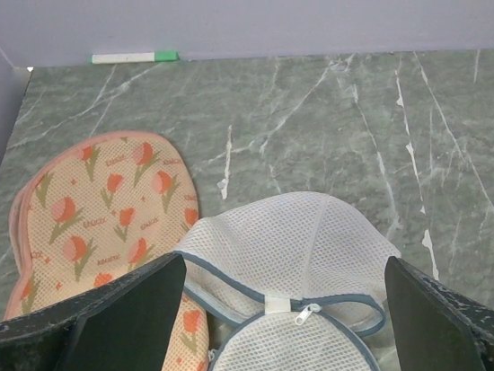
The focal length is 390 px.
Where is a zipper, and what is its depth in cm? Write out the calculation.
Location: (313, 309)
Edge pixels: (294, 322), (317, 305)
Apparent span = sqrt((317 - 294)**2 + (322 - 305)**2) = 29 px
Physical span ~ 2.7 cm
Depth = focal length * physical span / apparent span = 390 * 2.7 / 29 = 36.3 cm
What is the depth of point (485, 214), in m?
0.432
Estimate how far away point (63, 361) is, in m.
0.075
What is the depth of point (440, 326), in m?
0.092
